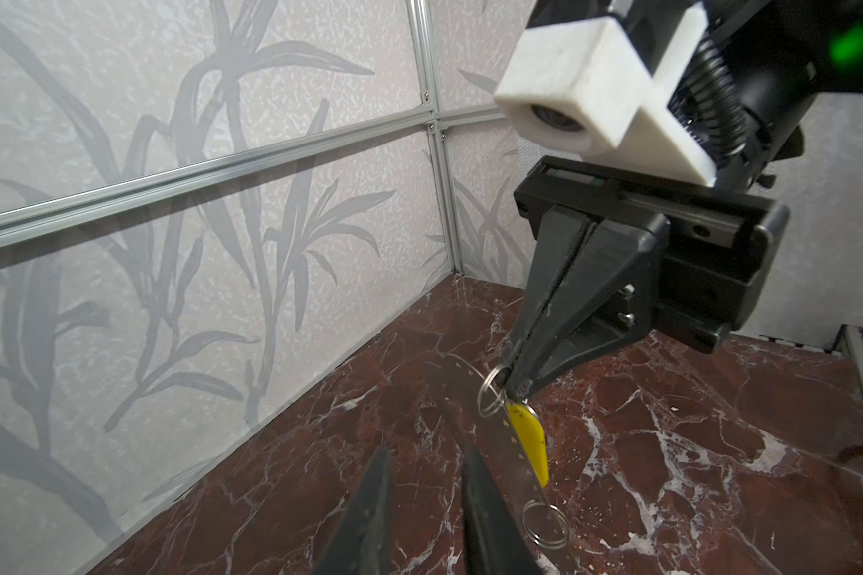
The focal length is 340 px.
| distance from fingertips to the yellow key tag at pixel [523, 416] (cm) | 7 |
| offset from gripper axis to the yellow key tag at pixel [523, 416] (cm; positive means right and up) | (4, -3) |
